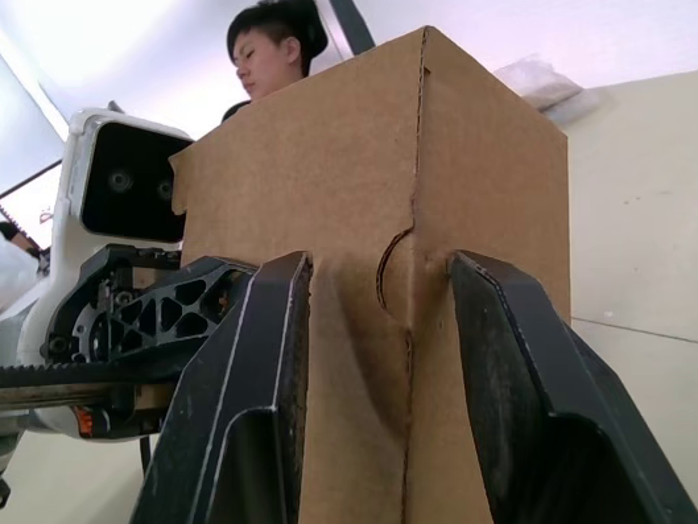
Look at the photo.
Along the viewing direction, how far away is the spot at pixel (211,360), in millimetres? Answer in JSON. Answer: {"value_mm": 66}
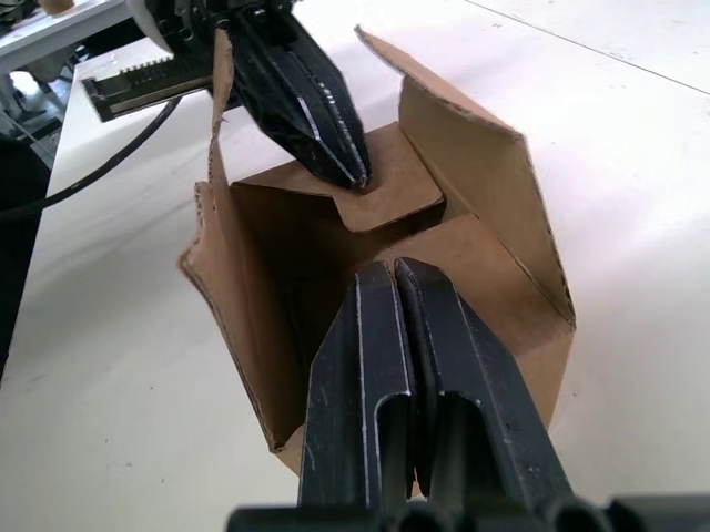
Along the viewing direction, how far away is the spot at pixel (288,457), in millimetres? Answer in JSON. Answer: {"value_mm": 82}
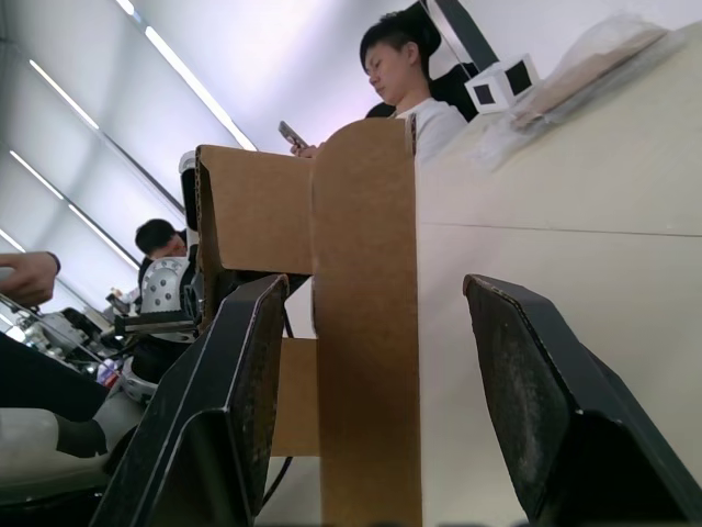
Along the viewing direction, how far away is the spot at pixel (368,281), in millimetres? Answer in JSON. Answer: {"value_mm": 98}
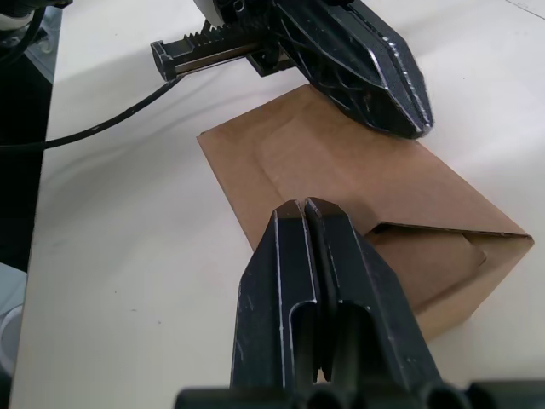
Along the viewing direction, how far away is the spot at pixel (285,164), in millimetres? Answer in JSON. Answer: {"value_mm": 121}
